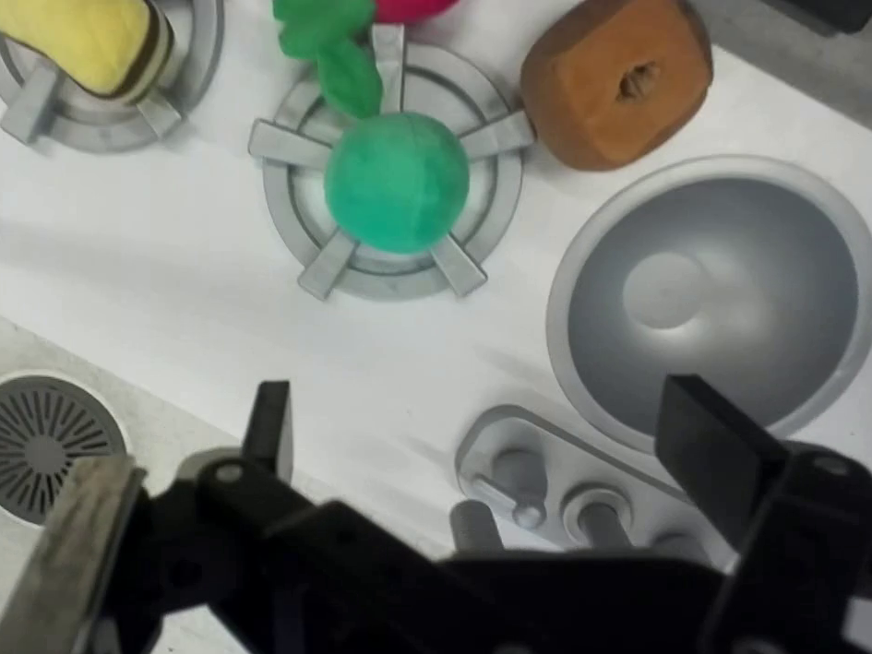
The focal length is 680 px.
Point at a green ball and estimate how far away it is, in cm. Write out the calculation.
Position in the image: (397, 183)
Edges: (329, 158), (464, 204)
Apparent size = sqrt((464 - 329)**2 + (204 - 158)**2) = 143 px
Physical size ~ 6.7 cm
Depth = focal length * physical size / apparent size = 680 * 6.7 / 143 = 31.9 cm
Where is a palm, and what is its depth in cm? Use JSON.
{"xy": [579, 604], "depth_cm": 8.7}
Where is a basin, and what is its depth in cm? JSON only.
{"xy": [772, 276], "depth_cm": 37.1}
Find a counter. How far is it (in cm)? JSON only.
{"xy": [164, 286], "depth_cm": 39.9}
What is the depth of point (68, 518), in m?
0.102
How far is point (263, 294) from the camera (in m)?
0.393
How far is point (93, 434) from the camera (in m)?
0.986
